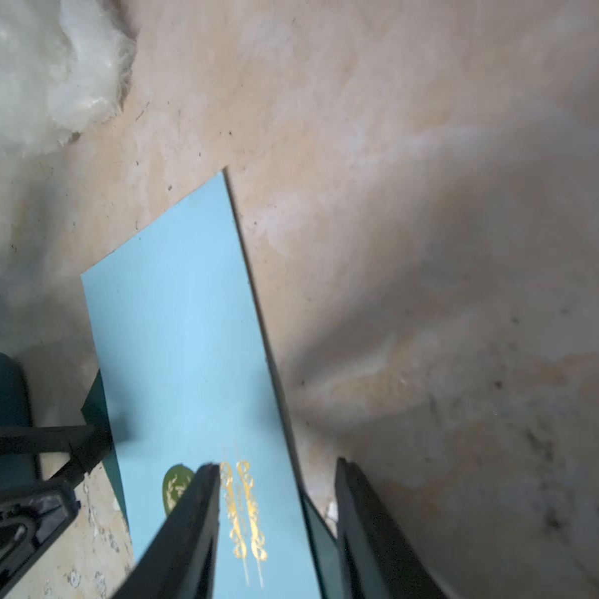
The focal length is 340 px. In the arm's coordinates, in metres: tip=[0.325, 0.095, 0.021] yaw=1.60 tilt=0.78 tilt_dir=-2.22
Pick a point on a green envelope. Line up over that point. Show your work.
Green envelope: at (318, 524)
Going straight down, the gripper lands at: (299, 461)
Gap right in the image ≈ 0.008 m
Gap up in the image ≈ -0.016 m
Image right, in the arm's axes = (cos(yaw), sin(yaw)) = (cos(1.60), sin(1.60)) = (-0.029, 1.000)
Image up, in the arm's axes = (-sin(yaw), cos(yaw)) = (-1.000, -0.029)
Move = gap right × image right + gap up × image up = 0.008 × (-0.029, 1.000) + (-0.016) × (-1.000, -0.029) = (0.016, 0.008) m
Target = tip + move = (0.325, 0.095) + (0.016, 0.008) = (0.341, 0.103) m
Length of the move = √(0.016² + 0.008²) = 0.018 m
Lined up before moving (within 0.02 m)? 0.018 < 0.02, so yes
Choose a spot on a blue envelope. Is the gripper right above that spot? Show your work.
Blue envelope: at (188, 338)
Going straight down, the gripper lands at: (299, 461)
Gap right in the image ≈ -0.053 m
Gap up in the image ≈ 0.033 m
Image right, in the arm's axes = (cos(yaw), sin(yaw)) = (cos(1.60), sin(1.60)) = (-0.029, 1.000)
Image up, in the arm's axes = (-sin(yaw), cos(yaw)) = (-1.000, -0.029)
Move = gap right × image right + gap up × image up = -0.053 × (-0.029, 1.000) + 0.033 × (-1.000, -0.029) = (-0.031, -0.054) m
Target = tip + move = (0.325, 0.095) + (-0.031, -0.054) = (0.294, 0.041) m
Length of the move = √((-0.031)² + (-0.054)²) = 0.062 m
Lined up (within 0.02 m)? 0.062 ≥ 0.02, so no
